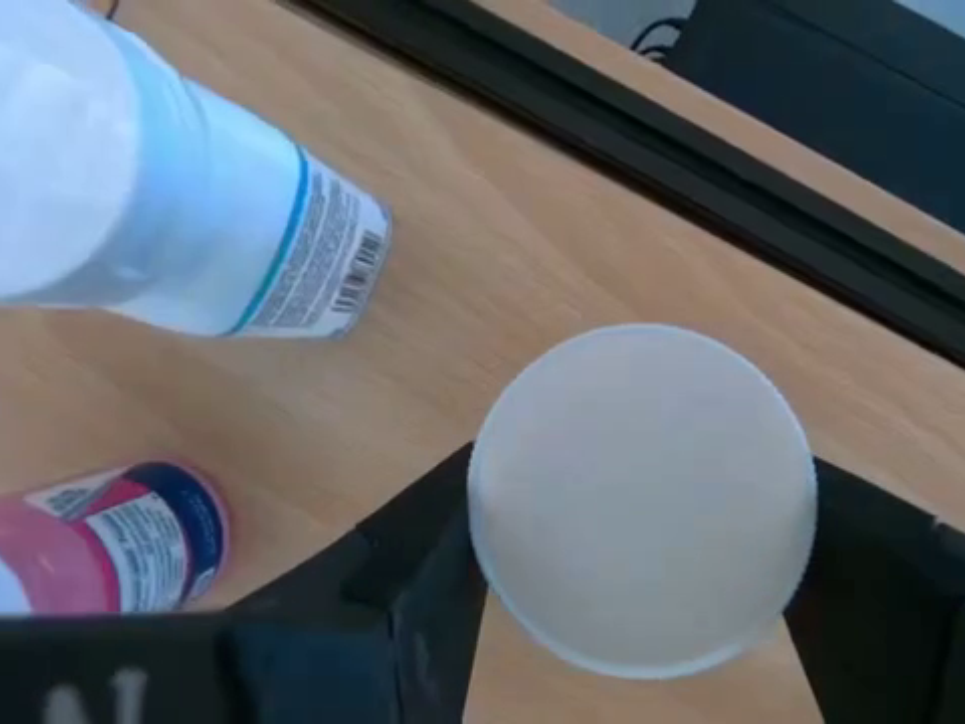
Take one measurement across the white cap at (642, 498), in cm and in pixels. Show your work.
True size ≈ 4.4 cm
Endpoints: (642, 326), (642, 676)
Size in pixels = 676 - 326 = 350 px
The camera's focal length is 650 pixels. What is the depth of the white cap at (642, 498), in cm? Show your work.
Distance from the camera = focal length * true size / size in pixels = 650 * 4.4 / 350 = 8.2 cm
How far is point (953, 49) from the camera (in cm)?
50.6
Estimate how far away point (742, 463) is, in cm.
8.4
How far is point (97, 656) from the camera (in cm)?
3.4
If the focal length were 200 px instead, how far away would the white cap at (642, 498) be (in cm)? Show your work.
Distance from the camera = focal length * true size / size in pixels = 200 * 4.4 / 350 = 2.5 cm
